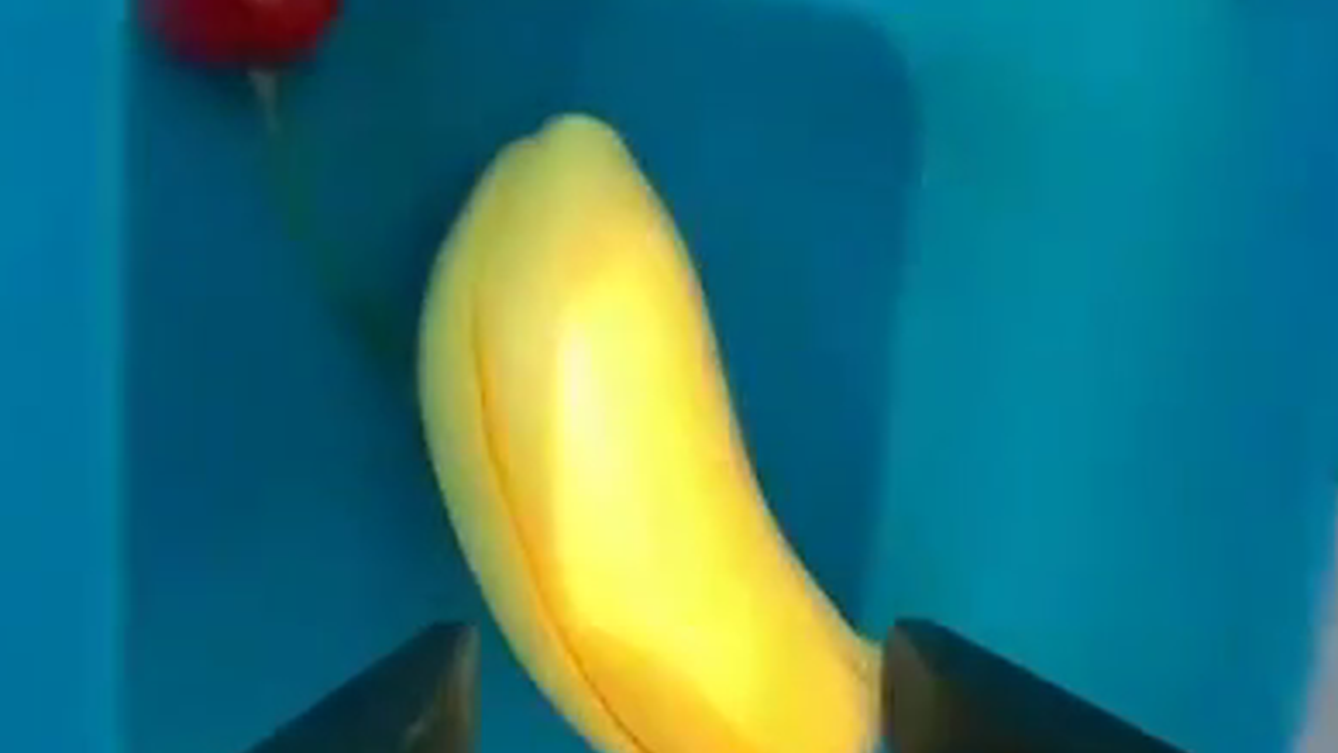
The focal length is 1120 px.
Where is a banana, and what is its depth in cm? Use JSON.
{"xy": [686, 644], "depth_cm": 12.4}
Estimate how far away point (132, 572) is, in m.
0.138
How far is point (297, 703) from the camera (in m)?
0.148
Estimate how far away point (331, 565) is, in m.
0.146
